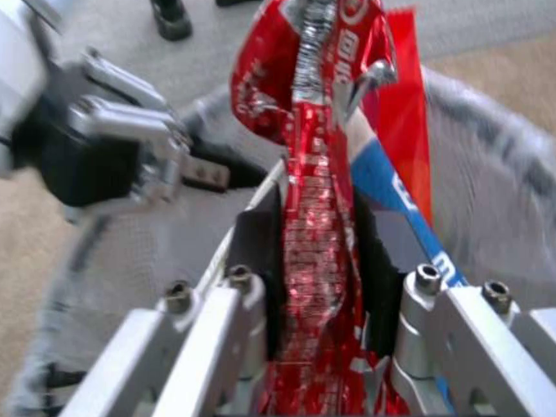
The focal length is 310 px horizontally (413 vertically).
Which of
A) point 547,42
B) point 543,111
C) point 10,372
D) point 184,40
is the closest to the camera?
point 10,372

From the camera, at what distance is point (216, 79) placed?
94.1 centimetres

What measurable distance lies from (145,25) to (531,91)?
1.307 meters

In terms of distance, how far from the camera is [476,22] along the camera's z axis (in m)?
0.938

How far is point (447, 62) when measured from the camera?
83.9cm

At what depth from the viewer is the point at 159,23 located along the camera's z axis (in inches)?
44.58

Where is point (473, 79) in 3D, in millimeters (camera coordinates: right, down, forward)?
(510, -254, 780)

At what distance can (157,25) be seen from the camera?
3.798 feet

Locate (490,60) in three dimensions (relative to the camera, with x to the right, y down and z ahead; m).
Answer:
(0.583, -0.305, 0.816)

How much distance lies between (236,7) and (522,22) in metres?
0.988

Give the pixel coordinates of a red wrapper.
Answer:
[315,174]

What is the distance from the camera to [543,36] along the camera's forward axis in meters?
0.848

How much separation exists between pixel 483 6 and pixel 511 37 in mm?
179

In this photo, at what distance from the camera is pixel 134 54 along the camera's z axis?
111.2 centimetres

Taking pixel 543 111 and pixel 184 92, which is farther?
pixel 184 92

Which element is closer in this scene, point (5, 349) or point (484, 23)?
point (5, 349)

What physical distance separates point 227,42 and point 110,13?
2.143 ft

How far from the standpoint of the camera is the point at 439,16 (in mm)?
988
